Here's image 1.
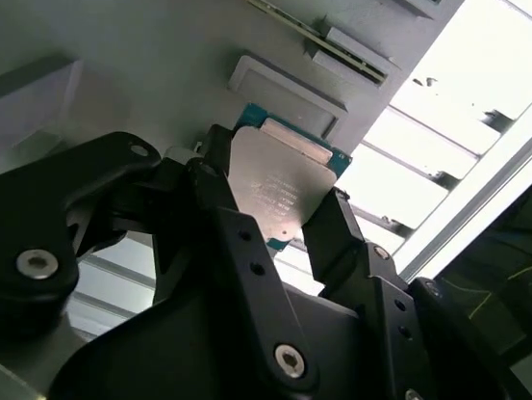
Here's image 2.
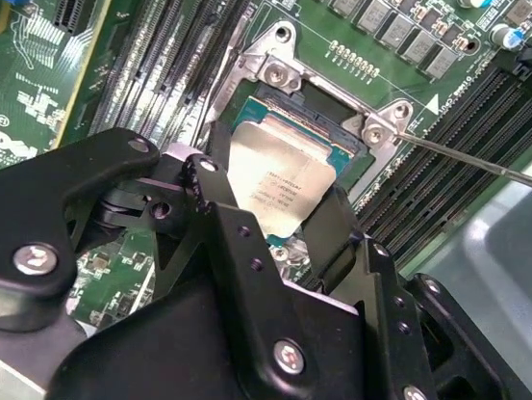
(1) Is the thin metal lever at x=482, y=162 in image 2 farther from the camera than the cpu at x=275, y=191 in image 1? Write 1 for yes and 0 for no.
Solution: 0
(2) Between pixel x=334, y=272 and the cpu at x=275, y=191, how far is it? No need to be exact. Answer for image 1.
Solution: 0.04 m
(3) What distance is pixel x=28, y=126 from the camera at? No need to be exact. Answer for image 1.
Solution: 0.16 m
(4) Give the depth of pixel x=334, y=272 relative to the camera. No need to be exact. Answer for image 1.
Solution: 0.13 m
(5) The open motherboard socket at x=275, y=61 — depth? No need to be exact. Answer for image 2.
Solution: 0.14 m
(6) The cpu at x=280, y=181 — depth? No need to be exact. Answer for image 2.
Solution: 0.15 m
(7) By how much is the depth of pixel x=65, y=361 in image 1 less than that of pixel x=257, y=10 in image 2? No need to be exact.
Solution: 0.08 m
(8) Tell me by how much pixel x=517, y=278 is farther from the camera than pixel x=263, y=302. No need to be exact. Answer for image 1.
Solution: 1.26 m
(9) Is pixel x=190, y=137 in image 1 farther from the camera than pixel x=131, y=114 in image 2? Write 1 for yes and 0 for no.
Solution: 1
